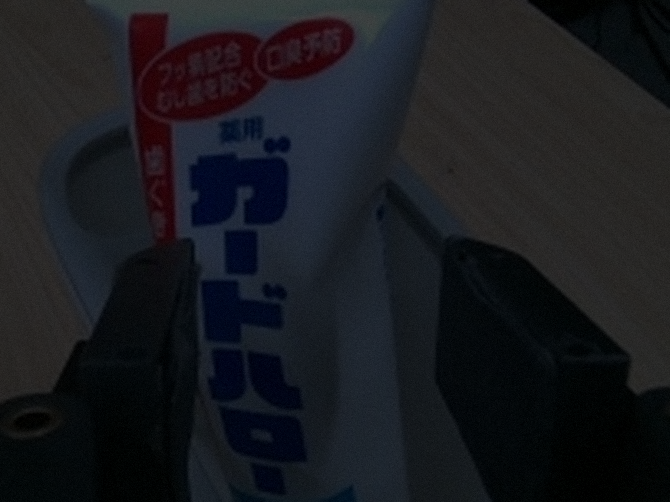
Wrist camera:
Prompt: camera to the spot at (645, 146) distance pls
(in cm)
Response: 36 cm

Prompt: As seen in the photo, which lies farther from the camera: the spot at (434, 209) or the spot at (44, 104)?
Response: The spot at (44, 104)

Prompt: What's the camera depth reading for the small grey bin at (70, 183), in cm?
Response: 15 cm

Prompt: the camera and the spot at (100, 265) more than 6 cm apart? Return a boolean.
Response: True

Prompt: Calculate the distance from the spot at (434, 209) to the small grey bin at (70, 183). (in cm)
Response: 8 cm

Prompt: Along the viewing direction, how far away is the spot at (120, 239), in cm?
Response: 14 cm

